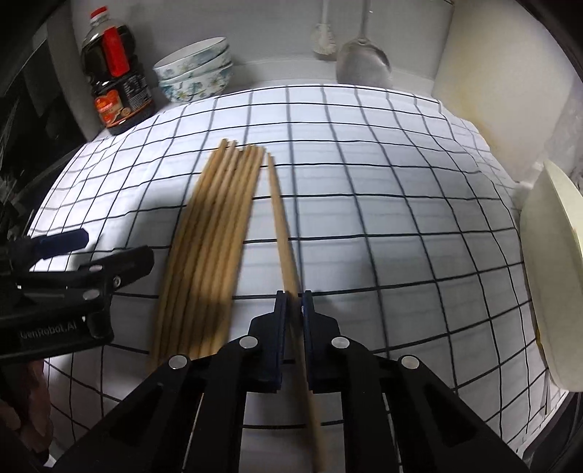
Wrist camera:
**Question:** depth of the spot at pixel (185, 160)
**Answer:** Roughly 198 mm

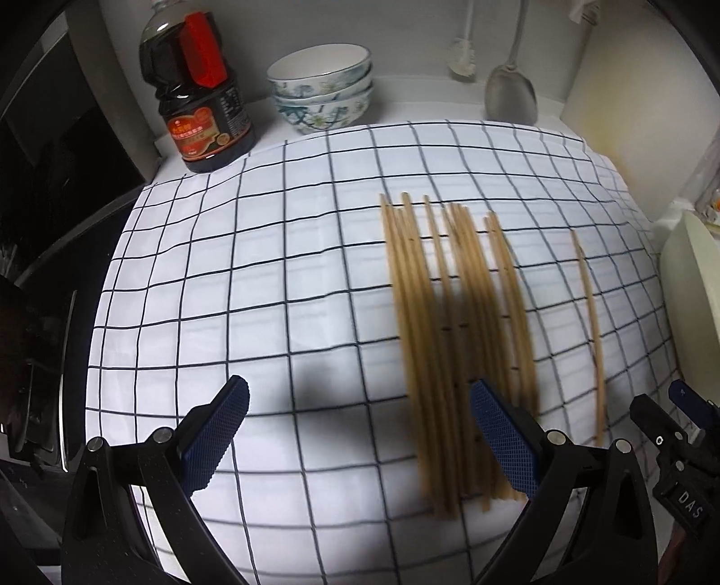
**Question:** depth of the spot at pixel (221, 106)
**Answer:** Roughly 213 mm

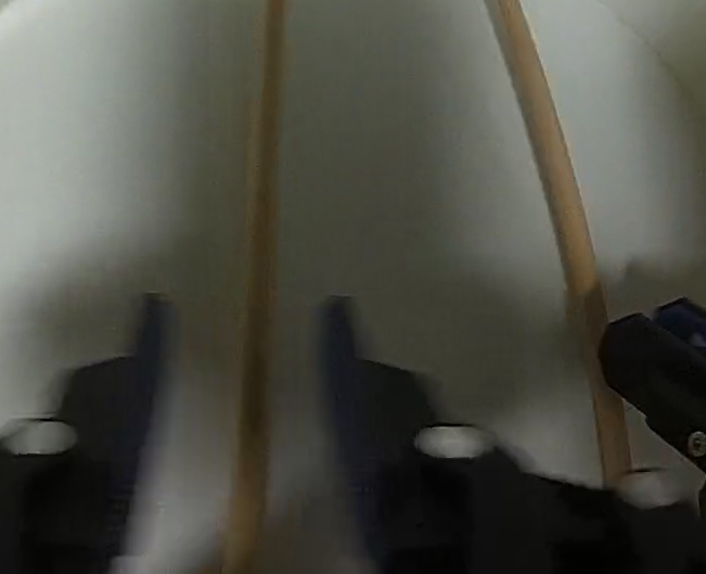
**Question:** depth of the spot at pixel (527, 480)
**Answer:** Roughly 79 mm

